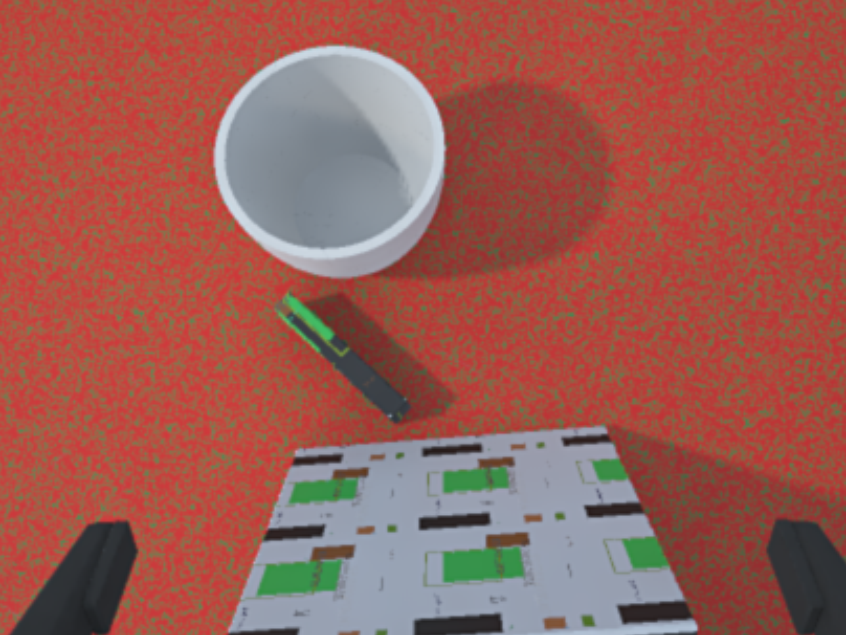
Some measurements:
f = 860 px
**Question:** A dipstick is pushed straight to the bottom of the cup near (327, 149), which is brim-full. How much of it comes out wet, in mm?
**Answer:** 64

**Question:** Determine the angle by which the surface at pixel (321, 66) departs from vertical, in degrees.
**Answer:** 3

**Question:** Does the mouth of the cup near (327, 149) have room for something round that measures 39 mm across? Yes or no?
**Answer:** Yes

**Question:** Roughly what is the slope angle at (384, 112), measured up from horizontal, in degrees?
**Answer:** 78

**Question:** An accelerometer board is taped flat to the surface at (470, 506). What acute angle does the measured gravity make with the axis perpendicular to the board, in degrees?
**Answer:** 61

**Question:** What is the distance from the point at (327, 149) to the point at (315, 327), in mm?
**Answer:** 84

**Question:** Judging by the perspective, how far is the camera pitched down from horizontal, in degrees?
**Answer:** 76

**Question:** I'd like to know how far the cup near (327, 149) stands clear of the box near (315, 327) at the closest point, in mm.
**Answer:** 12

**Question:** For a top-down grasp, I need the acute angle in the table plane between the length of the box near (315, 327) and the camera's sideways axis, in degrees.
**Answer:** 43

